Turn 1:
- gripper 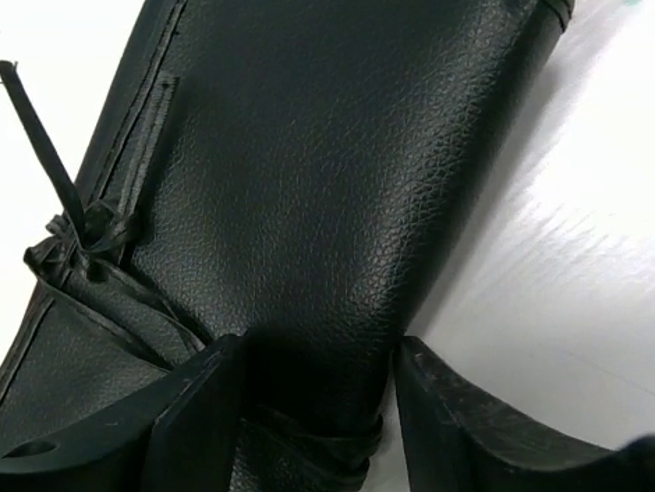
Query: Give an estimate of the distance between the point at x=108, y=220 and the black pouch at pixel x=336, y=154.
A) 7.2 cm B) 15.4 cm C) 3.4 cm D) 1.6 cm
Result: A
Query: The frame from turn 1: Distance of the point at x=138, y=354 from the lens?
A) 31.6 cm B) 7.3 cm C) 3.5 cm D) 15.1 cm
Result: D
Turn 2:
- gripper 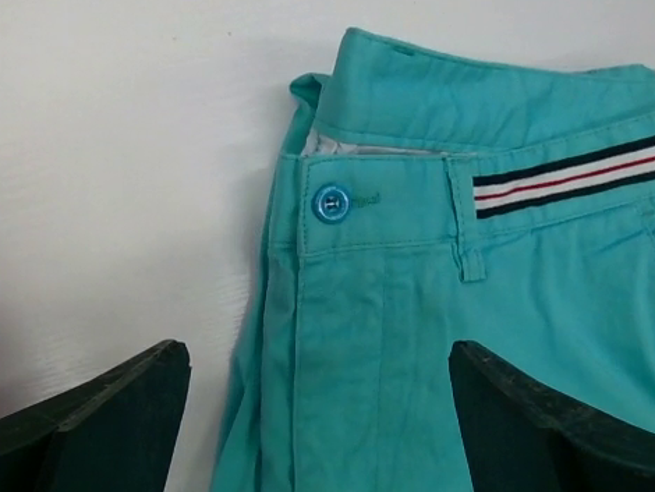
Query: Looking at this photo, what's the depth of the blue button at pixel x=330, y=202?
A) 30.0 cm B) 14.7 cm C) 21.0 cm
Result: C
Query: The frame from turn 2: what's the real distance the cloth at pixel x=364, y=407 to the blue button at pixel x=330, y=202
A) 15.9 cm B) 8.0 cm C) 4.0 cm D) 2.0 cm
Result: B
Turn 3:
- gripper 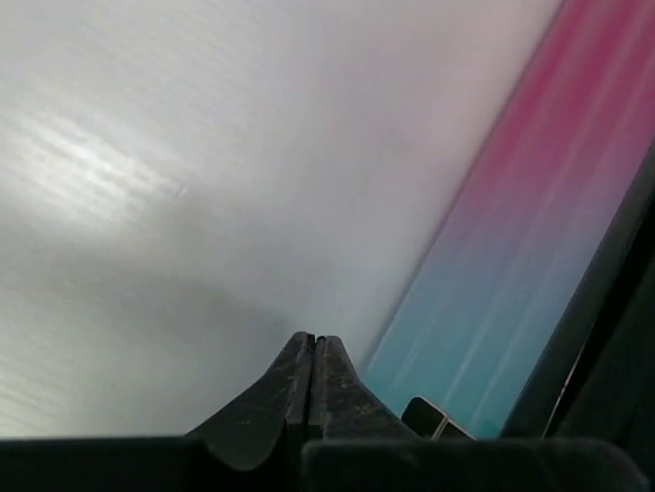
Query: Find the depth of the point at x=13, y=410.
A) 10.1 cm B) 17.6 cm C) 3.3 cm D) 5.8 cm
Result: B
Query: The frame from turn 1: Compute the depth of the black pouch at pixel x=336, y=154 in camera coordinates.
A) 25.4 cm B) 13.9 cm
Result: B
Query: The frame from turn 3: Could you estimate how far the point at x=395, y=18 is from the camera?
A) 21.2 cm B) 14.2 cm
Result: A
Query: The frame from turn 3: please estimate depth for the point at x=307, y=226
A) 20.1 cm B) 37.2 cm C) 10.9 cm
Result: A
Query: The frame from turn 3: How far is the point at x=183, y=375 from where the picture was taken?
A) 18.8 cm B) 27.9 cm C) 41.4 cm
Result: A
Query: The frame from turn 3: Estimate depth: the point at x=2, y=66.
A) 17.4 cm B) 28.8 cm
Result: A
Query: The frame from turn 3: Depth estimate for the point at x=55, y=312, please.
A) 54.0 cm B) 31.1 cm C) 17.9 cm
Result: C
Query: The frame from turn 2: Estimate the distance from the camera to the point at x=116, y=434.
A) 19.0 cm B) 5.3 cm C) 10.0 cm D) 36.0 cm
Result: C
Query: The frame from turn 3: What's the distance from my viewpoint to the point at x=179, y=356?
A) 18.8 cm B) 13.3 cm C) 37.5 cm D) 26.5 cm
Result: A
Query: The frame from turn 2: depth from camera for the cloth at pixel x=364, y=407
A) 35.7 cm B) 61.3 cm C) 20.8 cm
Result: C
